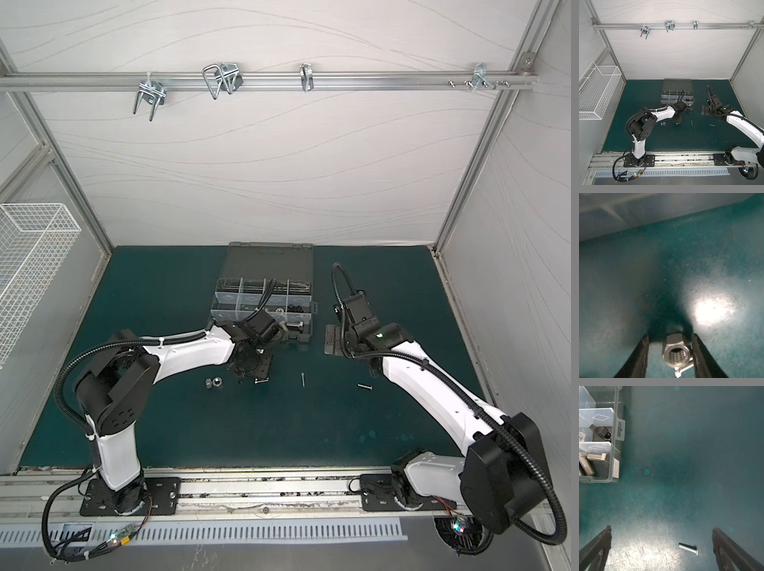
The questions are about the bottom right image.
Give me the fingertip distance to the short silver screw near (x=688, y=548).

around 156 mm

